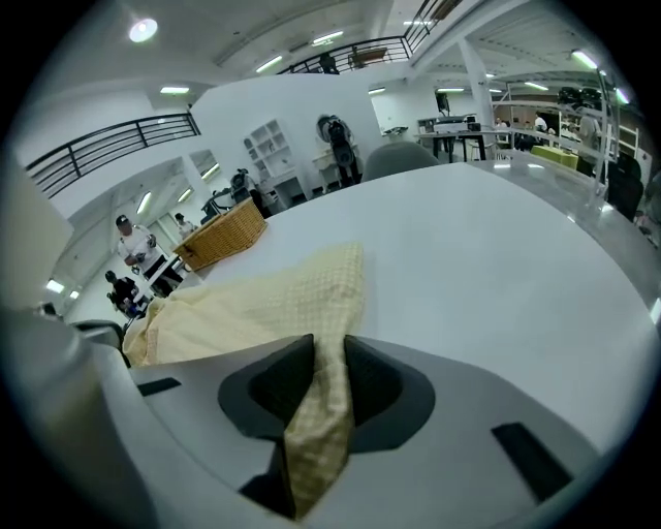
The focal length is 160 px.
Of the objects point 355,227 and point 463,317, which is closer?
point 463,317

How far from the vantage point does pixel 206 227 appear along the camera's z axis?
362mm

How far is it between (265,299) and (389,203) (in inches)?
10.10

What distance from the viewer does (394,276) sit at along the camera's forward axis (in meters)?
0.15

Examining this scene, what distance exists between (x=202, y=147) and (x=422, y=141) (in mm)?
6498

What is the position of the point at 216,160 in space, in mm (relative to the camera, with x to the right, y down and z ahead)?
(-2962, -2595, 3086)

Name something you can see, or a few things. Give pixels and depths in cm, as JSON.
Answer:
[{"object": "pants", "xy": [269, 300], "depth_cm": 13.0}]

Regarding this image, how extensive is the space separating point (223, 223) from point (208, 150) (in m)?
4.87

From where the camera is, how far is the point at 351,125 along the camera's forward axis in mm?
2580

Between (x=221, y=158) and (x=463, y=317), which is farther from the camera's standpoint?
(x=221, y=158)

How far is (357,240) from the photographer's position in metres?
0.22

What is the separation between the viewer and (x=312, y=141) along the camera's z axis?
2805mm

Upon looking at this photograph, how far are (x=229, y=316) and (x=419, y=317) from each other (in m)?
0.17

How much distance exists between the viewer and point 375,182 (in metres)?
0.38

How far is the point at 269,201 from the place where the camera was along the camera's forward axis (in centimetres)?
310.0

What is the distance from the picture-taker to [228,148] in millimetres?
2855

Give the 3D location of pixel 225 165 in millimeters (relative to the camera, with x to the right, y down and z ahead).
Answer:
(-2660, -2405, 3148)

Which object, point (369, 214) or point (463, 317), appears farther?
point (369, 214)
